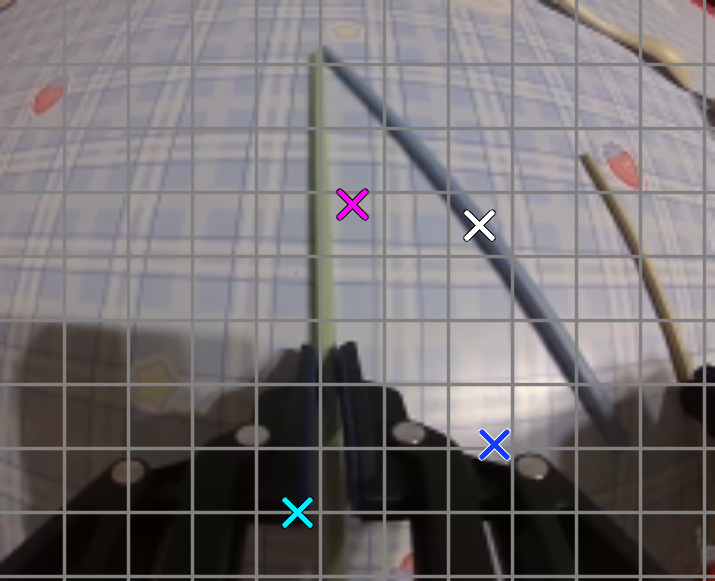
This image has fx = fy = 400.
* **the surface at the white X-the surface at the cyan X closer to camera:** the surface at the cyan X
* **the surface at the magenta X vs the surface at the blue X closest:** the surface at the blue X
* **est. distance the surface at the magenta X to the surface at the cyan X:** 112mm
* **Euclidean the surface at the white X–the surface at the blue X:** 83mm
